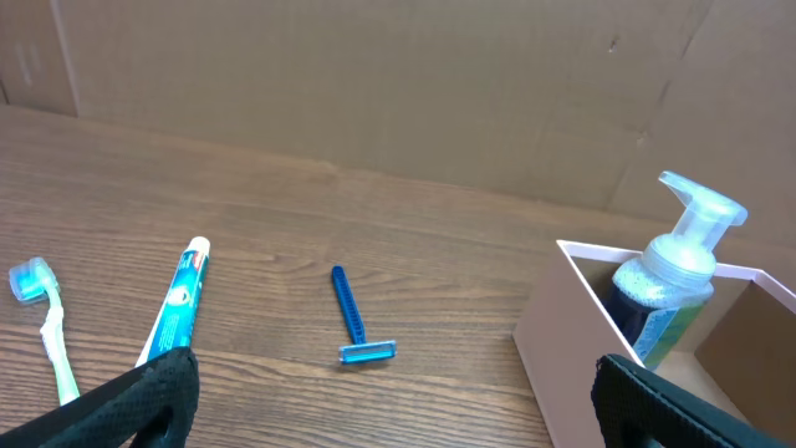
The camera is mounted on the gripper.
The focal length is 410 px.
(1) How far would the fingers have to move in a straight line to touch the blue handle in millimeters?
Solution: 261mm
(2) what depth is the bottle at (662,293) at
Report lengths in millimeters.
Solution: 280mm
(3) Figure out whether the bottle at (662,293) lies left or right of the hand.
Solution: right
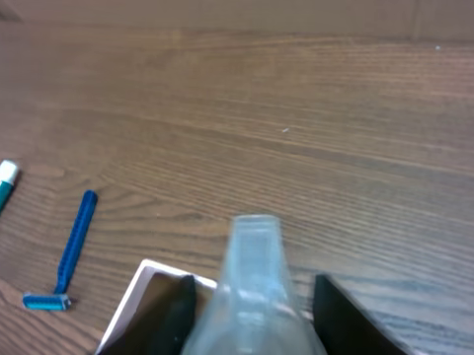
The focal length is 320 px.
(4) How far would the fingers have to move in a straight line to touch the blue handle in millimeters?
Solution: 276mm
